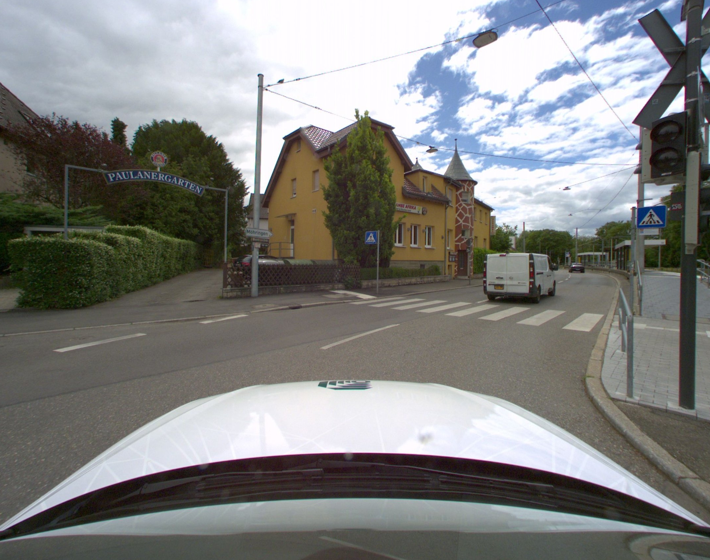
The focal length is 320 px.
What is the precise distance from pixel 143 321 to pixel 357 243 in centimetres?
1080

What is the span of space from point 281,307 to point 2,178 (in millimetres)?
17475

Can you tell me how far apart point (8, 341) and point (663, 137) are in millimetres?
10394

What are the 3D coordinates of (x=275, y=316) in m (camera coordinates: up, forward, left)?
(-1.03, 9.16, 2.30)

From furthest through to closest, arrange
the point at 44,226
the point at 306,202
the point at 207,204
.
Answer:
the point at 207,204, the point at 306,202, the point at 44,226

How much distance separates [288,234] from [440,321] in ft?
53.6

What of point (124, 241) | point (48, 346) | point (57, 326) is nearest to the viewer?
point (48, 346)

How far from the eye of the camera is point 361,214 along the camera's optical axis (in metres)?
16.2

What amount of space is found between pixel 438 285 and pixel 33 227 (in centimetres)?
2026

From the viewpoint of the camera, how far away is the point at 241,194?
1072 inches

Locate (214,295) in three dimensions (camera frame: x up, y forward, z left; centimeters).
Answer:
(-59, 1242, 554)

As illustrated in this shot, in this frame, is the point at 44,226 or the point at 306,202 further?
the point at 306,202

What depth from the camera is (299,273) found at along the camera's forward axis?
1427 cm

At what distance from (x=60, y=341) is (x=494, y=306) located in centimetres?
1205

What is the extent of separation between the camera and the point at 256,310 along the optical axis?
1012cm

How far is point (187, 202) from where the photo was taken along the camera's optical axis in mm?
22230

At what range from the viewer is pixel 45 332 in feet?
21.5

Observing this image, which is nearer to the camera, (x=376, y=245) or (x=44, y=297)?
(x=44, y=297)

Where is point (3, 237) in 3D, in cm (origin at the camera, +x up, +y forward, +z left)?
(155, 1118, 1308)

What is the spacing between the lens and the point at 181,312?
9.27 m

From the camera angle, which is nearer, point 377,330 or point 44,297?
point 377,330

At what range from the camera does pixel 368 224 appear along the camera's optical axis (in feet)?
52.6

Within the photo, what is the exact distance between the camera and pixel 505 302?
1281 centimetres
